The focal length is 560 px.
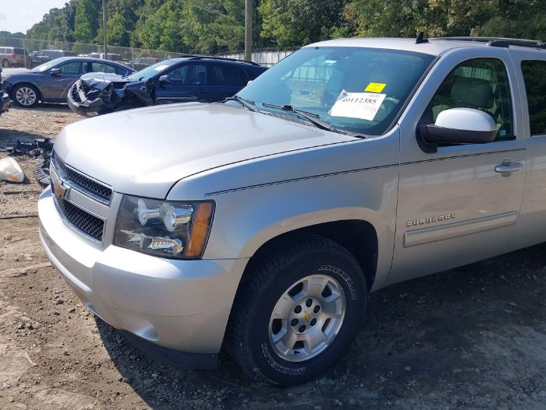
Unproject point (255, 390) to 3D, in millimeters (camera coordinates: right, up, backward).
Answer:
(-97, -1052, -3183)

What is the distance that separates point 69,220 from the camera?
3.23 m

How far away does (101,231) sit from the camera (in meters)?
2.90

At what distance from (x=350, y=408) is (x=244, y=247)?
1.11 m

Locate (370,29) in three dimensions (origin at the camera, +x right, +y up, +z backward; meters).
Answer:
(4.58, 8.27, -26.57)

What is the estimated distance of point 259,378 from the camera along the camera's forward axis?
10.0ft

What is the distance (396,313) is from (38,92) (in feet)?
48.5

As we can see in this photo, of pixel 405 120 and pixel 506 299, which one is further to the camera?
pixel 506 299

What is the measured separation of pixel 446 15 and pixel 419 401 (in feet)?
68.2

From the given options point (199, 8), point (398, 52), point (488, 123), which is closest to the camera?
point (488, 123)

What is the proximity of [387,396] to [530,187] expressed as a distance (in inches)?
76.4

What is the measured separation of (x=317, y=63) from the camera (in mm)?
4306

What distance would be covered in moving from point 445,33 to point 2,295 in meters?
20.3

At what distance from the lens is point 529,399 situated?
3181 millimetres

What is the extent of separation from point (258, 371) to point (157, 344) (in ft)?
1.85

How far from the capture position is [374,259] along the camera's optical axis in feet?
11.1

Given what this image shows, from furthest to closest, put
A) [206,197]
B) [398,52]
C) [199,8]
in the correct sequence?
1. [199,8]
2. [398,52]
3. [206,197]

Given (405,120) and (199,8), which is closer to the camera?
(405,120)

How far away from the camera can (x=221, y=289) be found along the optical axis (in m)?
2.71

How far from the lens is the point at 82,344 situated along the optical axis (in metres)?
3.58

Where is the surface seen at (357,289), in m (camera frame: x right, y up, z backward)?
(0.50, -0.49, -3.26)

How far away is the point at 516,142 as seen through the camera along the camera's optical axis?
3915 millimetres

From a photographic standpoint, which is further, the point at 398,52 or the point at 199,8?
the point at 199,8
